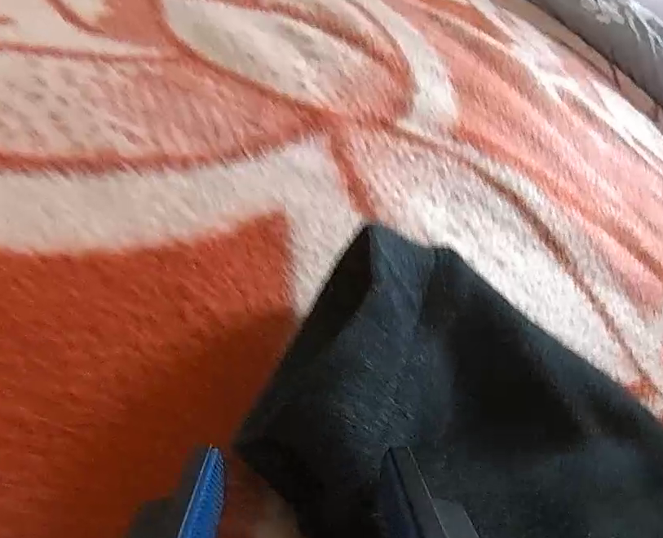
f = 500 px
How long would a straight line from pixel 77,271 to pixel 159,532 be? [centimetres]
About 15.6 cm.
Which of pixel 140,196 and pixel 159,532 is at the front, depth-wise?
It looks like pixel 159,532 is nearer.
Compute the depth of pixel 556,278 in camera coordinates. [centimetres]
Roughly 33.2 cm from the viewpoint.
From this vantage point, how far off is pixel 632,166? [centimetres]
Pixel 632,166 sits about 54.7 cm away.
Now determine: pixel 105,4 or pixel 535,46, which is farther from the camera?
That's pixel 535,46.
How far are pixel 140,196 and pixel 632,166 from each other? [centimetres]
The distance is about 57.4 cm.
What's the distance to pixel 77,271 from the camera position? [centimetres]
Depth: 20.1 cm.
